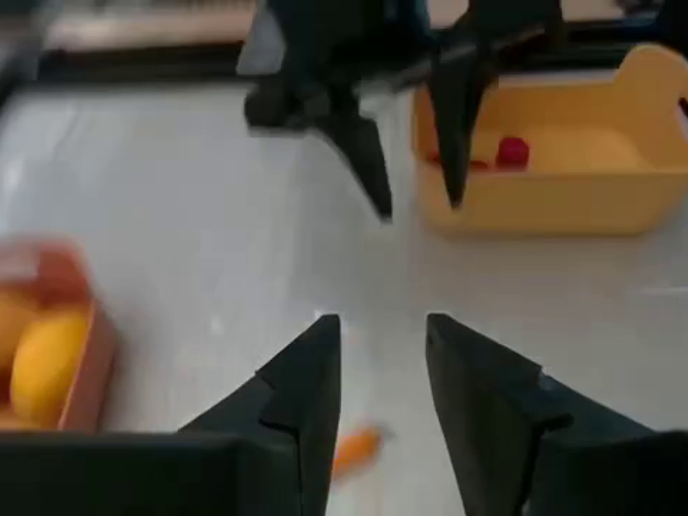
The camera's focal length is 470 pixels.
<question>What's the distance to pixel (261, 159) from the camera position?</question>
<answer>0.437 m</answer>
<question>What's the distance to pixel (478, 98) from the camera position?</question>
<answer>0.269 m</answer>
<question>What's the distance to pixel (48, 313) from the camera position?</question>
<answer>0.315 m</answer>
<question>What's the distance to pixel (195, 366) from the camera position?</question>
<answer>0.318 m</answer>
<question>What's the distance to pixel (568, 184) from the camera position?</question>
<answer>0.305 m</answer>
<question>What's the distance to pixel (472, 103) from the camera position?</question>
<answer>0.261 m</answer>
